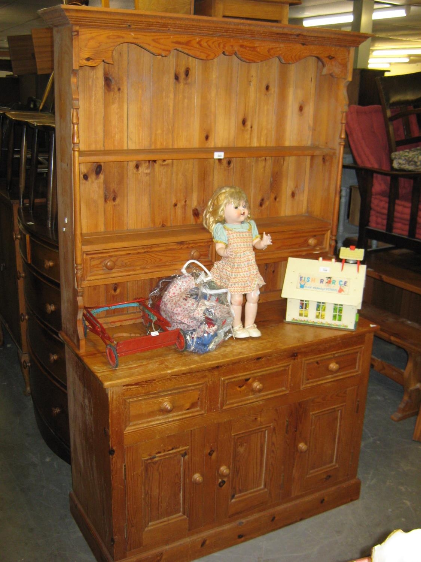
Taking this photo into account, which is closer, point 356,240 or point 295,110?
point 295,110

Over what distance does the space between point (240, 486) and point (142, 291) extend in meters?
0.87

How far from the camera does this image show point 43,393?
2838mm

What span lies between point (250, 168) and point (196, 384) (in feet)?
3.28

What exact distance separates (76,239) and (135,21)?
2.40 feet

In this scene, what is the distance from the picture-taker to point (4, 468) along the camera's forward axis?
271 cm

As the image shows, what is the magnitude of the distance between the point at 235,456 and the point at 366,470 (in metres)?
0.88

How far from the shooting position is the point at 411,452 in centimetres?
294

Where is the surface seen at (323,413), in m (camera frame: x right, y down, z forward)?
(0.47, 0.55, 2.40)

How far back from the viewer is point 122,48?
2.11 m

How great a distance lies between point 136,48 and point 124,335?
3.51 feet

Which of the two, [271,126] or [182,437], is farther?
[271,126]

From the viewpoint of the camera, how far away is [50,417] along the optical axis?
2.79 m

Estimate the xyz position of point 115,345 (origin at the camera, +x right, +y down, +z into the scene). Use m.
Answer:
(-0.32, 0.21, 1.93)

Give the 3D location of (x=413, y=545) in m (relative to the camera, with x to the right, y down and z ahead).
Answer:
(0.31, 0.40, 0.89)

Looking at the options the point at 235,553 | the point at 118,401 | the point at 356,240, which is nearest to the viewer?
the point at 118,401

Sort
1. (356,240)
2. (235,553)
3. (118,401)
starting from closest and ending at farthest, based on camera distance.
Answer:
(118,401) → (235,553) → (356,240)

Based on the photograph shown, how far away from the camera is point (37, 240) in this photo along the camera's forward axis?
103 inches

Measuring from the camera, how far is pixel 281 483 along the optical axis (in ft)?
7.75

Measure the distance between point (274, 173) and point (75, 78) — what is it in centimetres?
105

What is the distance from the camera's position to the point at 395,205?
3.23 meters

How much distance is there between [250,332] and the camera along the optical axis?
7.40 feet

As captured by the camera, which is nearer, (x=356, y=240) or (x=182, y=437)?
(x=182, y=437)
